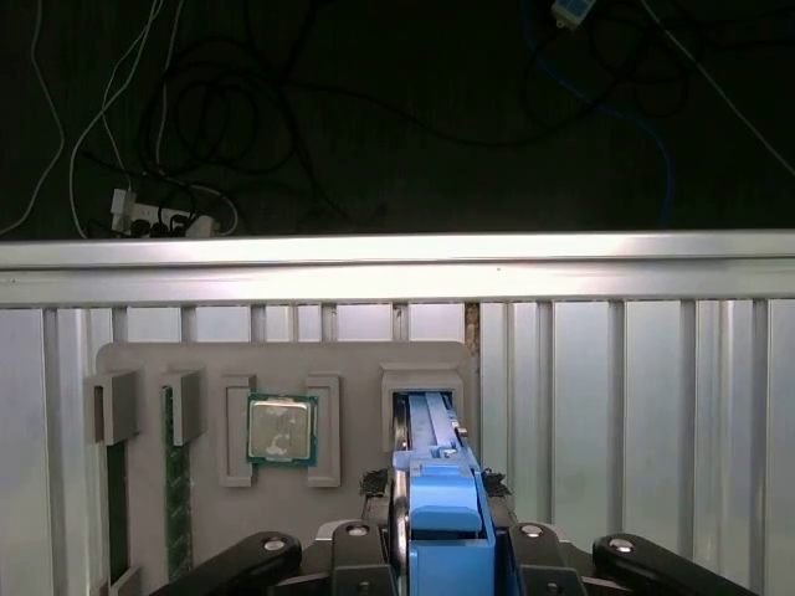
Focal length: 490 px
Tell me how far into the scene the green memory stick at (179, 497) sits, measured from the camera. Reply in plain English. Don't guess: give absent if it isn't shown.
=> Along the camera's viewing axis, the green memory stick at (179, 497) is 10.1 inches out.
